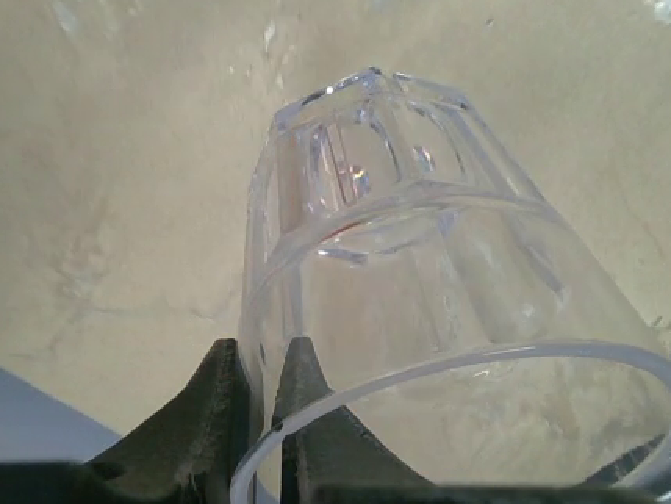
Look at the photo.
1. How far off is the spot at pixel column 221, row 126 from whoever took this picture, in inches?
9.8 inches
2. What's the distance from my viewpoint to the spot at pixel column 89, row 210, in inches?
10.7 inches
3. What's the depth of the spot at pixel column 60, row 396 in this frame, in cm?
33.4 centimetres
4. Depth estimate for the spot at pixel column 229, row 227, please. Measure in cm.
27.4 centimetres
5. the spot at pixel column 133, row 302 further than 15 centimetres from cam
Yes
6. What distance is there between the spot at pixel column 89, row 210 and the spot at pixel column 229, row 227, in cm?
6.4 centimetres
